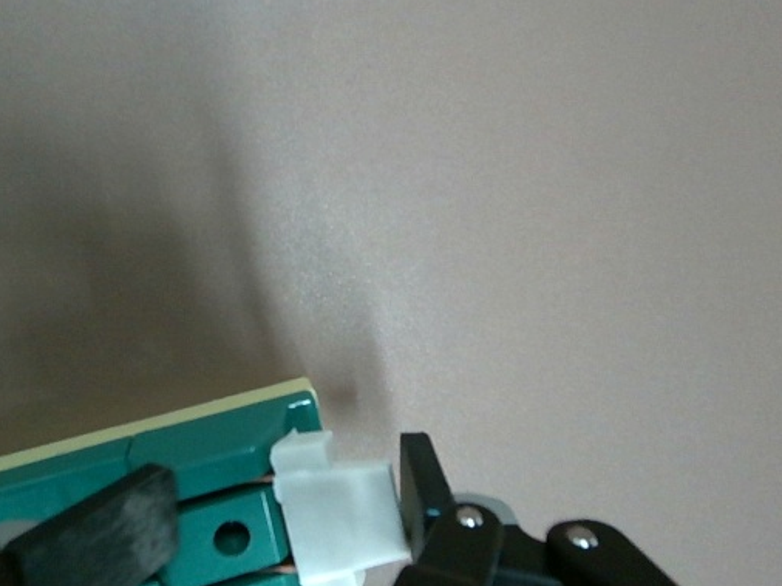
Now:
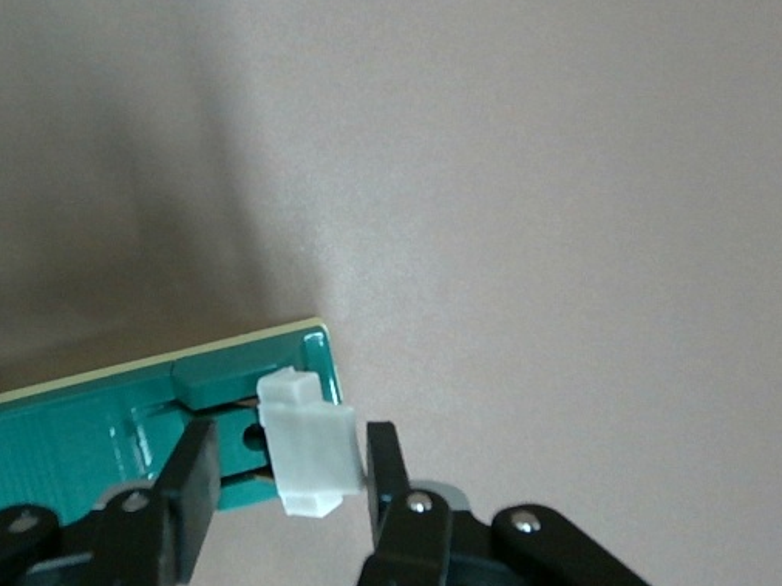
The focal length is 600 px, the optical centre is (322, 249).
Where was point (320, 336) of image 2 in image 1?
[308, 404]
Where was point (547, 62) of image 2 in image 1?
[563, 83]
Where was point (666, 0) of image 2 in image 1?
[692, 14]
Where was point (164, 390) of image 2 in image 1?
[118, 478]
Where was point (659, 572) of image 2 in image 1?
out of view
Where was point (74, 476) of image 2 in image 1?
out of view
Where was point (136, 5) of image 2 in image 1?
[90, 15]
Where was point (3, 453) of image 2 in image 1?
out of view
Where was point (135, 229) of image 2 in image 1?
[87, 278]
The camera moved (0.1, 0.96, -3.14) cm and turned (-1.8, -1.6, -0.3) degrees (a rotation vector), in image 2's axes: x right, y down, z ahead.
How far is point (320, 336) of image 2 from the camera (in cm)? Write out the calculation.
Same point in image 1: (308, 404)
Lens distortion: small
Without the rotation = (308, 404) rotated by (1.8, 1.6, 0.3) degrees = (324, 384)
Parallax in y = 384 − 336 = 48 px
Pixels from centre = 384 − 249 = 135 px
Depth = (focal length × move down − pixels from centre × move ahead) / parallax = (600 × 0.96 − 135 × (-3.14)) / 48 = (576 − (-423.9)) / 48 = 999.9 / 48 = 20.8 cm
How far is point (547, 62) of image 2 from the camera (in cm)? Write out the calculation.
Same point in image 1: (563, 83)
Lens distortion: small
Without the rotation = (563, 83) rotated by (1.8, 1.6, 0.3) degrees = (586, 62)
Parallax in x = 586 − 547 = 39 px
Pixels from centre = 586 − 322 = 264 px
Depth = (focal length × move right − pixels from centre × move ahead) / parallax = (600 × 0.1 − 264 × (-3.14)) / 39 = (60 − (-828.96)) / 39 = 888.96 / 39 = 22.8 cm
